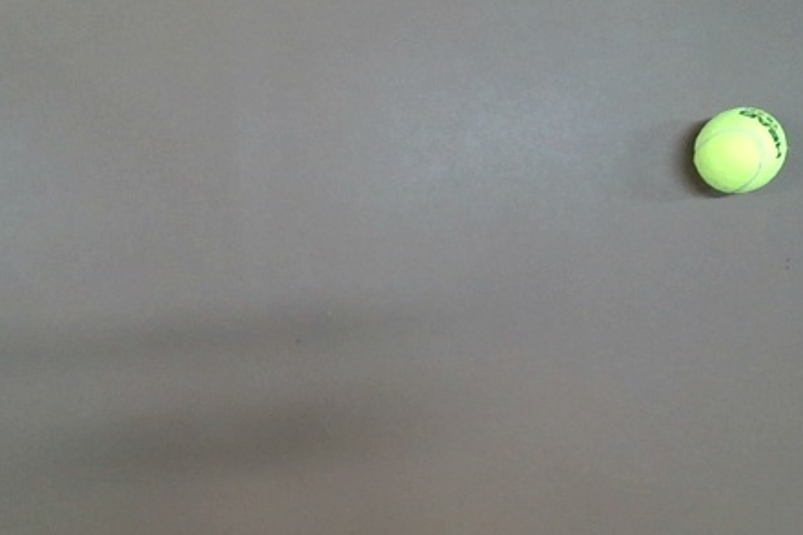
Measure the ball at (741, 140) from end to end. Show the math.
True size ≈ 6.4 cm
Edge pixels: (741, 108), (741, 191)
Size in the image = 191 - 108 = 83 px
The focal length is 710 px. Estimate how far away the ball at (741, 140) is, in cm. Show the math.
Depth = focal length × true size / size in the image = 710 × 6.4 / 83 = 54.7 cm
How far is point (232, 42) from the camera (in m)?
0.585
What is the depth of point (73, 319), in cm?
62.8
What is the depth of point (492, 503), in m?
0.646
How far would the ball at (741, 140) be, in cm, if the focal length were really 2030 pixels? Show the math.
Depth = focal length × true size / size in the image = 2030 × 6.4 / 83 = 156.5 cm
